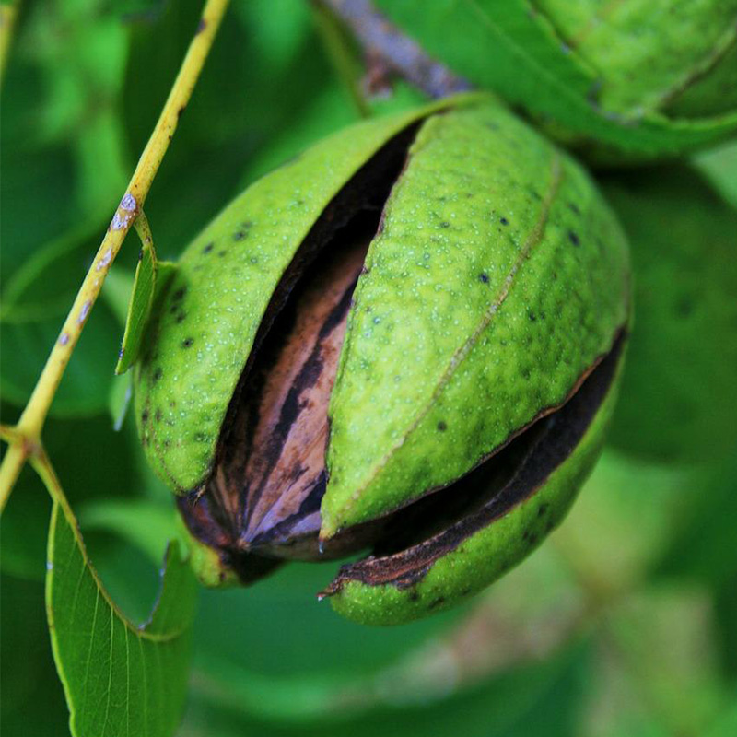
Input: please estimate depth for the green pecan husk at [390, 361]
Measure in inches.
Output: approx. 5 inches
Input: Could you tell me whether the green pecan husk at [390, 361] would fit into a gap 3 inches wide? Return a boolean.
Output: true
